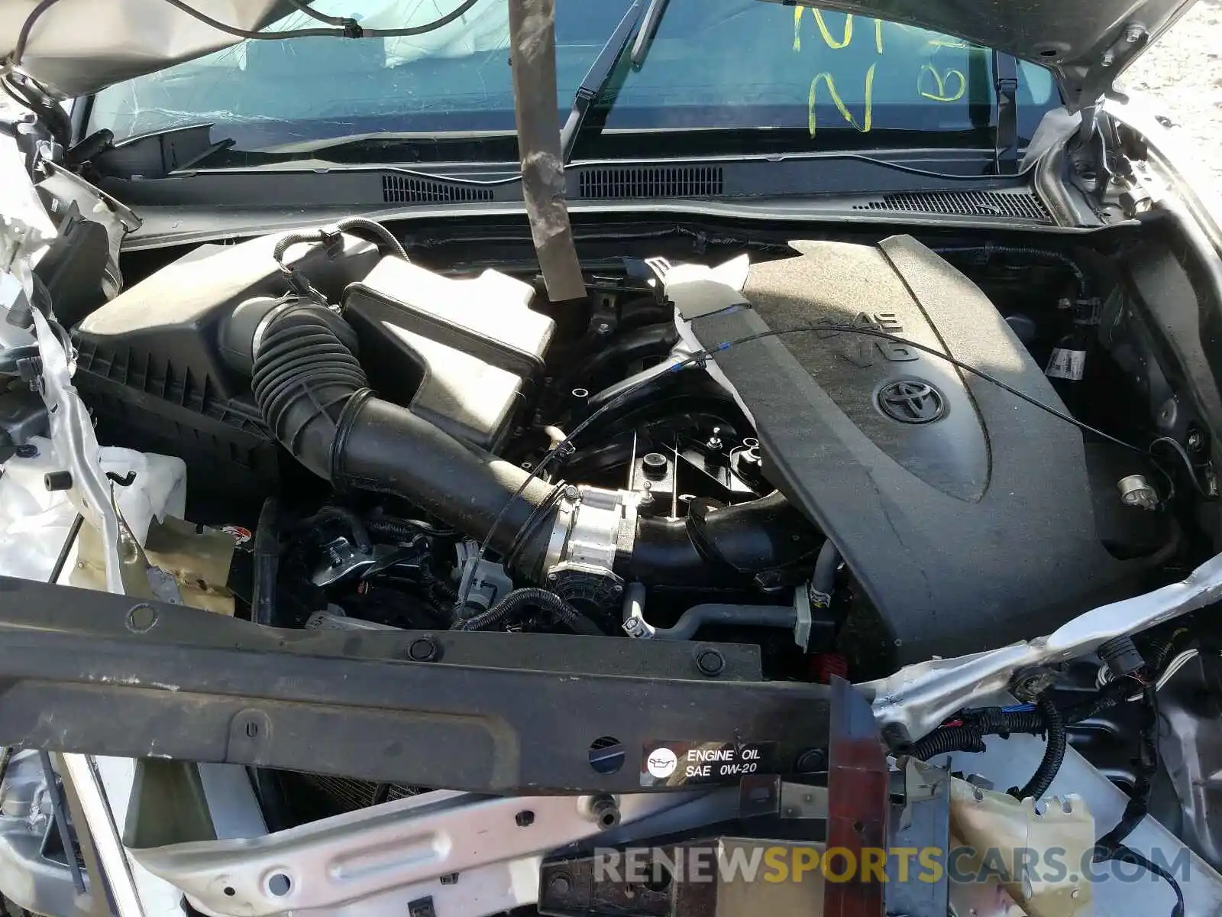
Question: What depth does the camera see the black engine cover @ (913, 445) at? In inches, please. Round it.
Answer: Around 51 in.

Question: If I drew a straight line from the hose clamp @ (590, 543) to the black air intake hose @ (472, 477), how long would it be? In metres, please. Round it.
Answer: About 0.12 m, straight-line.

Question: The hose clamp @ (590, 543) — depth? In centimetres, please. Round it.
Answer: It's about 127 cm away.

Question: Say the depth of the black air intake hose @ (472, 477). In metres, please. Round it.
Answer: The depth is 1.29 m.

